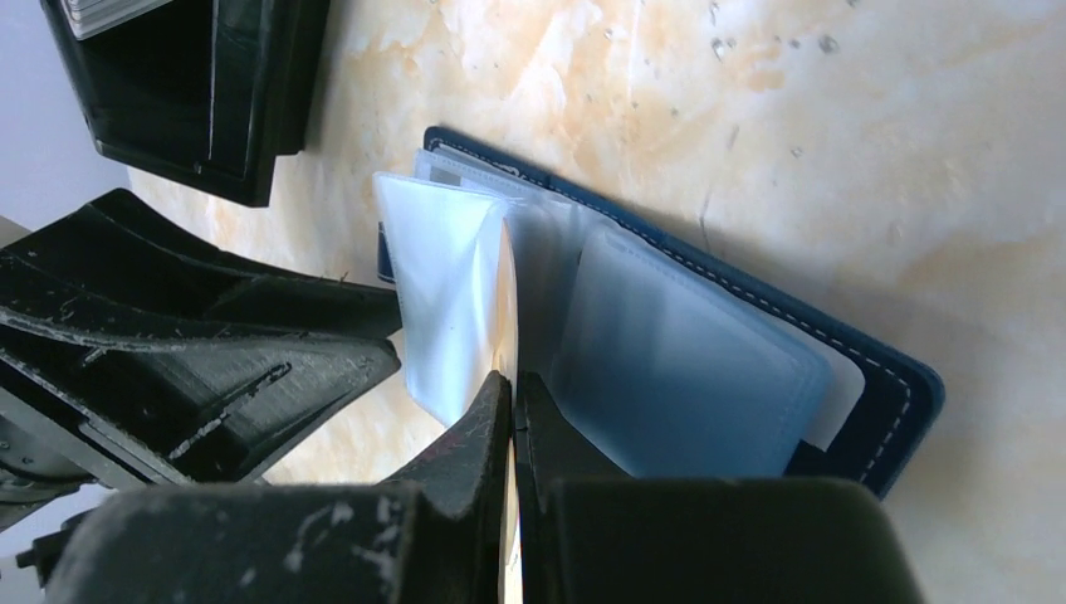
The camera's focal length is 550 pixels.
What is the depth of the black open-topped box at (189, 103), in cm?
23.9
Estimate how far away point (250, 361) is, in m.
0.17
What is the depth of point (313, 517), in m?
0.03
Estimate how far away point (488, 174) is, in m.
0.16
